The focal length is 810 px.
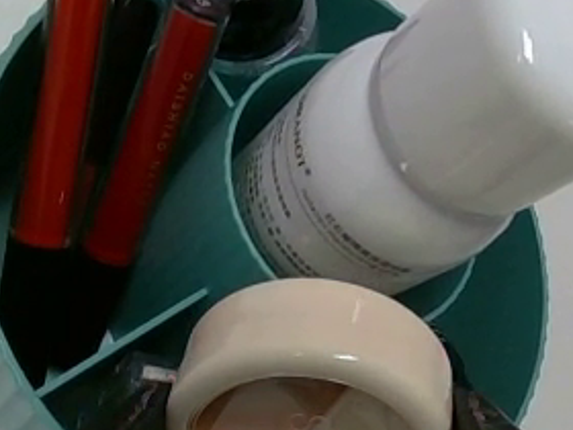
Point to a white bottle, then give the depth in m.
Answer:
[459,123], 0.116 m

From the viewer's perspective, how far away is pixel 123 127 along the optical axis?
18.5 centimetres

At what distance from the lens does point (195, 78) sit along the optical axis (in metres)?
0.177

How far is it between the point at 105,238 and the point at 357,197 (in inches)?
3.11

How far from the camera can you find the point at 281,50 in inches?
7.67

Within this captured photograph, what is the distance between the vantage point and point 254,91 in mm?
167

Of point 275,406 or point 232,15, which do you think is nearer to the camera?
point 275,406

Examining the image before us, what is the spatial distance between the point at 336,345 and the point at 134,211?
84 millimetres

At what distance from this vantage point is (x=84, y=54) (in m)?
0.177

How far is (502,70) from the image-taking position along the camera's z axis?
0.107 metres

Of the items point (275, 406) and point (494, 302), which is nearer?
point (275, 406)

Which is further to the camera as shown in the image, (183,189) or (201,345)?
(183,189)

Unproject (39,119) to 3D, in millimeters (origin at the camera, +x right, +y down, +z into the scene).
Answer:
(-53, -20, 180)

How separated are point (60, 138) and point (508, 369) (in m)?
0.128

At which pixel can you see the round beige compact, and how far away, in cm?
(307, 402), 13.5 cm

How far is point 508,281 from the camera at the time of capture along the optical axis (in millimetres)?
227

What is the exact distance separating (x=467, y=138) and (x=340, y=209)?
0.029 meters

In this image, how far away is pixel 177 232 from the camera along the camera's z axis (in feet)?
0.584

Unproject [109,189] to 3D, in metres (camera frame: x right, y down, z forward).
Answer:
(-0.040, -0.005, 0.188)
